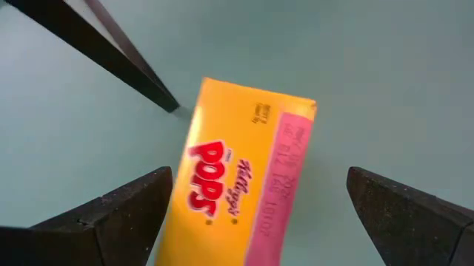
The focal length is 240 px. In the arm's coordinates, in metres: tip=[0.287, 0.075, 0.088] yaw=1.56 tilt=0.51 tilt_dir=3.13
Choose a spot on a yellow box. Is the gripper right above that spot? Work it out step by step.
Yellow box: at (239, 172)
Going straight down, the gripper lands at: (261, 177)
Error right in the image ~ -0.009 m
Error up in the image ~ 0.002 m
Image right, in the arm's axes = (cos(yaw), sin(yaw)) = (cos(1.56), sin(1.56)) = (0.011, 1.000)
Image up, in the arm's axes = (-sin(yaw), cos(yaw)) = (-1.000, 0.011)
Move = error right * image right + error up * image up = -0.009 * (0.011, 1.000) + 0.002 * (-1.000, 0.011) = (-0.002, -0.009) m
New position = tip + move = (0.287, 0.075) + (-0.002, -0.009) = (0.285, 0.066) m
Distance to move = sqrt((-0.002)**2 + (-0.009)**2) = 0.009 m
Lined up (within 0.02 m)? 0.009 < 0.02, so yes
